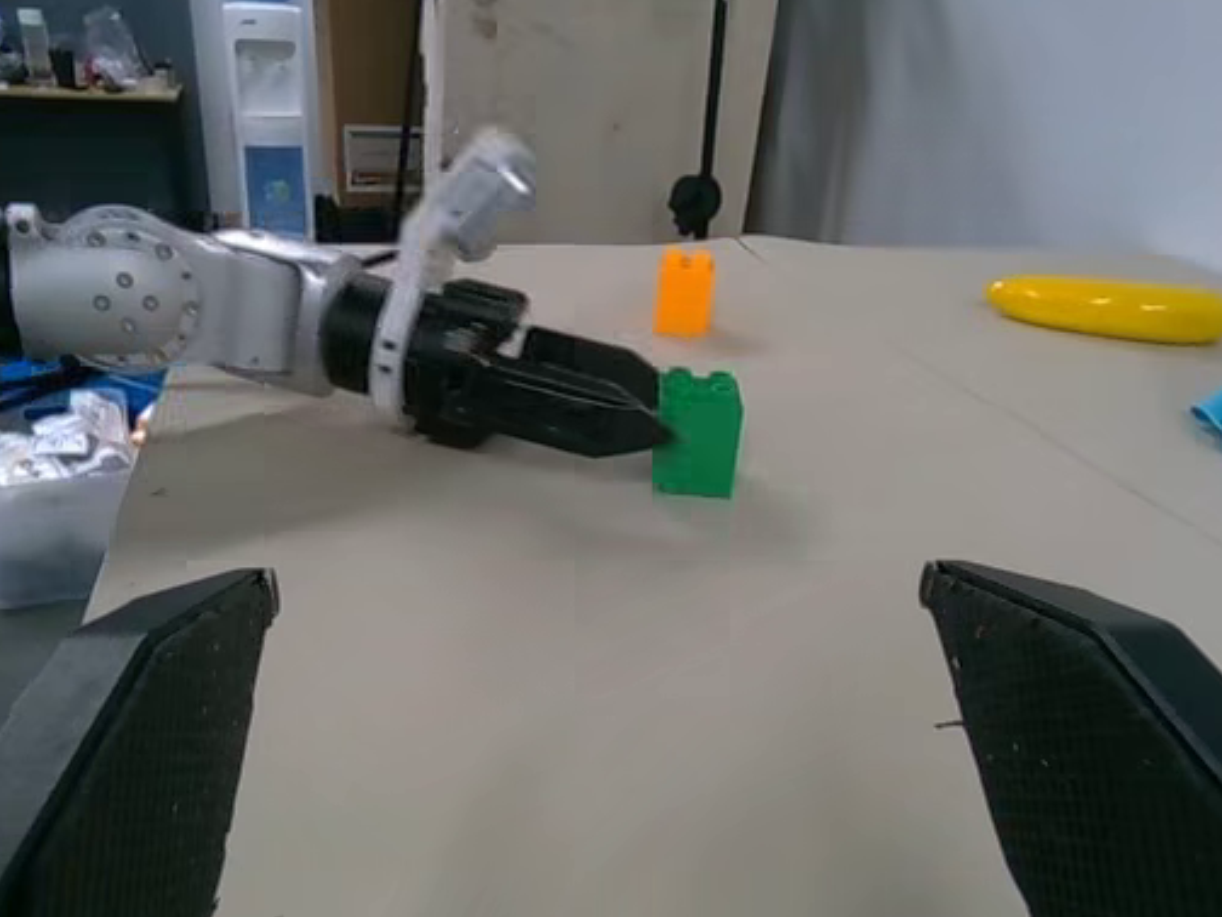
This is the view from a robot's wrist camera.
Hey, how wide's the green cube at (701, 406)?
2.5 cm wide.
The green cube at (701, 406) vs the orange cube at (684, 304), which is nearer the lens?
The green cube is closer to the camera.
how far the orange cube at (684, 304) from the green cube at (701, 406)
Just about 20.7 cm.
